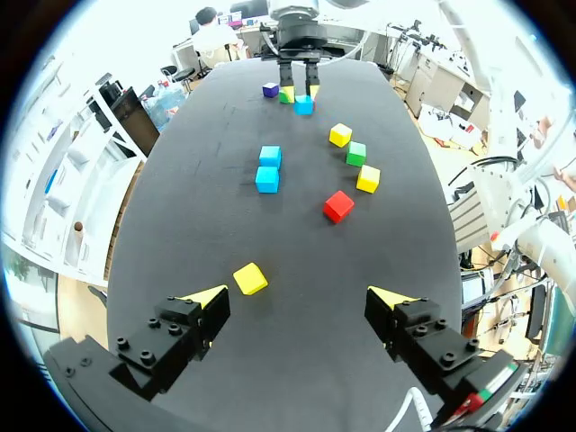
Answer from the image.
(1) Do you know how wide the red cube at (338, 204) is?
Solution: About 4.0 centimeters.
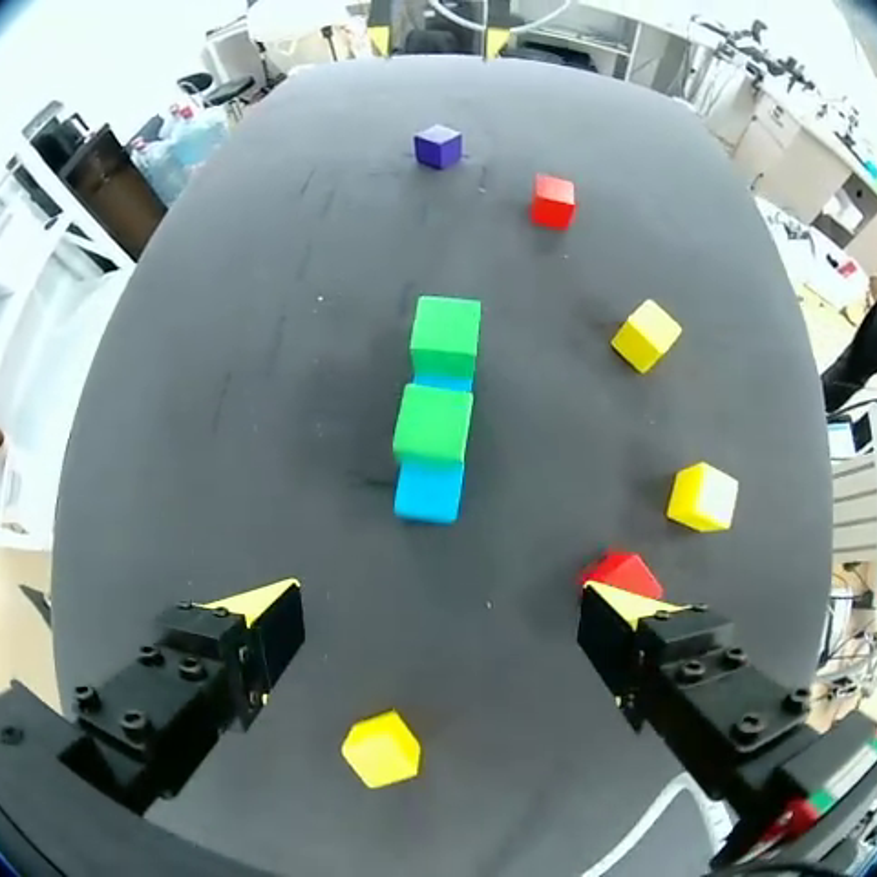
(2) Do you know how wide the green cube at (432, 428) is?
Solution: About 3.0 centimeters.
